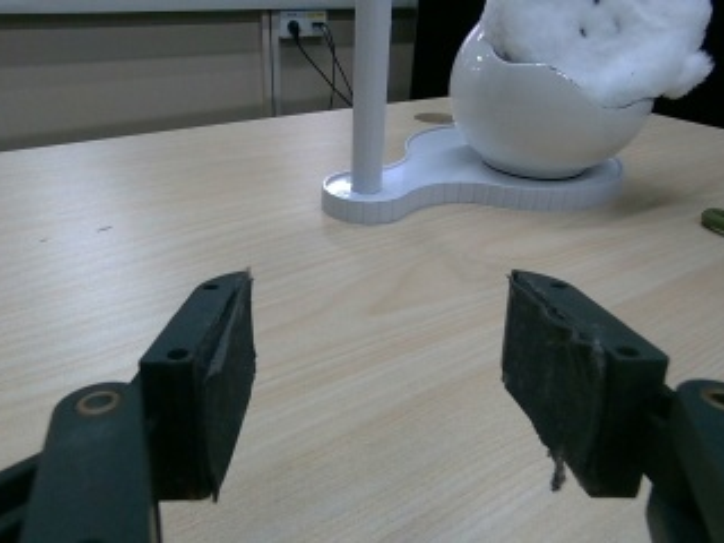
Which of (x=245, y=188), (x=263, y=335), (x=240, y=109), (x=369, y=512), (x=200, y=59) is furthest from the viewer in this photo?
(x=240, y=109)

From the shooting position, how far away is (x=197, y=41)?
1390 millimetres

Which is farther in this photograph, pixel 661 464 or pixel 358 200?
pixel 358 200

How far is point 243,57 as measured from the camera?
1485 millimetres

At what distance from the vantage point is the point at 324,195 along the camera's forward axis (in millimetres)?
317

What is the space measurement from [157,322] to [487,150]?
0.24 meters

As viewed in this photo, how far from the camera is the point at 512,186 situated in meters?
0.33

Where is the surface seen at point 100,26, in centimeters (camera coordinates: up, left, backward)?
(63.9, 67.9, -123.9)

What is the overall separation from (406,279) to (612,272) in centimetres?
11.3

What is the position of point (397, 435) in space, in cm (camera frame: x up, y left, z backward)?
(-5.5, -1.2, -16.5)

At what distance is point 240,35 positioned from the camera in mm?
1448

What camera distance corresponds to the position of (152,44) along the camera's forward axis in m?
1.32

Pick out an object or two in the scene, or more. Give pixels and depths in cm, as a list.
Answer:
- stand (462, 170): 35.4 cm
- white stuffing (598, 35): 31.6 cm
- counter (66, 227): 28.4 cm

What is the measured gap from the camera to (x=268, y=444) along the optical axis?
0.522 feet

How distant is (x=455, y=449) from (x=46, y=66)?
1.47 m

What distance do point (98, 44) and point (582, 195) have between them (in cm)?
135.8

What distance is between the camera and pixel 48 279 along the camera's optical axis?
23.6 centimetres

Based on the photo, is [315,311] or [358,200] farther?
[358,200]
